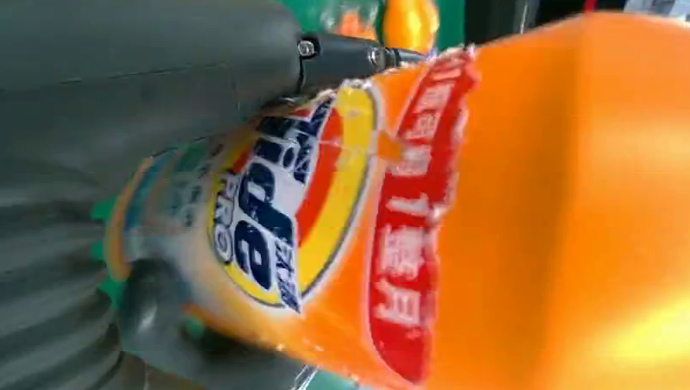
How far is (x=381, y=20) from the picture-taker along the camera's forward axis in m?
0.520

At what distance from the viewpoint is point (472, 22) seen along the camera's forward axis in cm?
76.2

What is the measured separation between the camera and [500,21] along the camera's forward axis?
0.740 m

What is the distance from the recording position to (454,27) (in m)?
0.743

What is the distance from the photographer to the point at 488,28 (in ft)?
2.468
